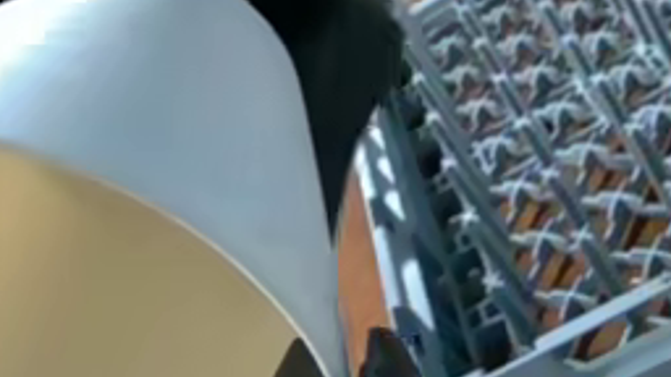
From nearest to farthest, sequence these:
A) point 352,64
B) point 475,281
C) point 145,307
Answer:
point 145,307 < point 352,64 < point 475,281

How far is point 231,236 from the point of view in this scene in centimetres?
8.2

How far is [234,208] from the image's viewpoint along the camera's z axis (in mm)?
87

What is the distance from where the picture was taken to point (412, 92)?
0.720m

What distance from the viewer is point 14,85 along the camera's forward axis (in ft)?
0.284

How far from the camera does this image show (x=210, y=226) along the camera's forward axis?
8.0cm

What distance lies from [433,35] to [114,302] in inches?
26.65

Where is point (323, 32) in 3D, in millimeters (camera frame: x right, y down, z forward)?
(-3, -34, 183)

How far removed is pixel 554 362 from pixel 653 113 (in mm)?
238

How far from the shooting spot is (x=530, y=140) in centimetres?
62.6

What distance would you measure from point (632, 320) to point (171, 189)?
1.200 ft

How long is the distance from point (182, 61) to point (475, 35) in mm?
665

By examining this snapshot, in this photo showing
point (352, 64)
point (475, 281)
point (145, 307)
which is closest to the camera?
point (145, 307)

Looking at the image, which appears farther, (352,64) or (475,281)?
(475,281)

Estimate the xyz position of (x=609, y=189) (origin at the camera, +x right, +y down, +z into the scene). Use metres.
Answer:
(0.182, 0.000, 0.571)

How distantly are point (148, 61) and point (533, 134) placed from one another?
552 millimetres

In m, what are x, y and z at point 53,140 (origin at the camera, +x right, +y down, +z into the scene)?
(-0.026, -0.005, 0.079)

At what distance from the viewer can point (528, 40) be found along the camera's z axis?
704 mm

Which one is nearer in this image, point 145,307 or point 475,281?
point 145,307

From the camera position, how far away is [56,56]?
0.095 m

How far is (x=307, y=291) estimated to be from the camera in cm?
8.9

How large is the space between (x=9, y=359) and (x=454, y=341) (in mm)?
410
